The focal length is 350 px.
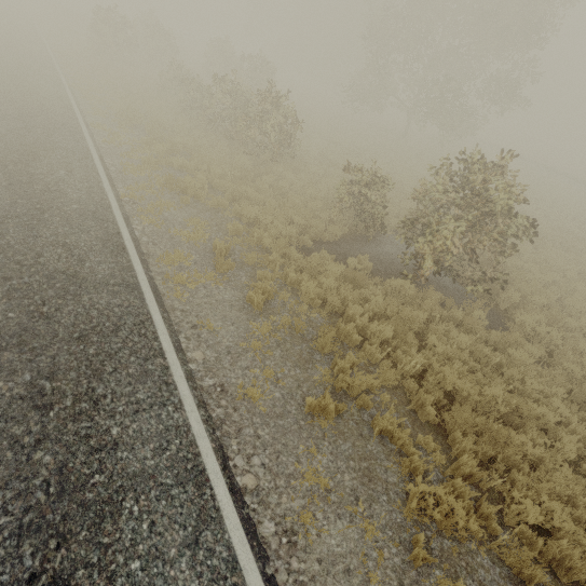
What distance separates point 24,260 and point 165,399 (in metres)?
4.22

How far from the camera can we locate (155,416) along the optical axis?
15.4 feet

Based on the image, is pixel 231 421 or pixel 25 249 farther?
pixel 25 249

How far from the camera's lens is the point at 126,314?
6.14m

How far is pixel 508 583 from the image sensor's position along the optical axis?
4.22m

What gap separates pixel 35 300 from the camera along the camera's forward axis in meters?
5.79

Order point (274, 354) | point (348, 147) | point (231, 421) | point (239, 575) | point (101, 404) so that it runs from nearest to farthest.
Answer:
point (239, 575), point (101, 404), point (231, 421), point (274, 354), point (348, 147)

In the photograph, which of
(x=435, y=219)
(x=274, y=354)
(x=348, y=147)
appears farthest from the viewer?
(x=348, y=147)

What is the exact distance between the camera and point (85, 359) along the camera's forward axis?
511 centimetres

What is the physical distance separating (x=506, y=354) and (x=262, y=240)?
22.3 ft

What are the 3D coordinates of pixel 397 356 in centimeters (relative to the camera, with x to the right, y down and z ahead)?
(226, 139, 742)

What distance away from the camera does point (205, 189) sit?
11.3 meters

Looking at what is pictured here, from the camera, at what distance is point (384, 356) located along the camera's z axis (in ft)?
24.6

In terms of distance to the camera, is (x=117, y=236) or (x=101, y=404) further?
(x=117, y=236)

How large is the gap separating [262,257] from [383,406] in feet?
16.6

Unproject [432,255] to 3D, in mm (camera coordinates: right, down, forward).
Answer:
(3862, -1021, 9730)

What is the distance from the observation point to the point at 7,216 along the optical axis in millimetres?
7547

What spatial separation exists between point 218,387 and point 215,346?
96 cm

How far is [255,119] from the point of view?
1523cm

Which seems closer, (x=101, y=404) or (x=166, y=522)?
(x=166, y=522)
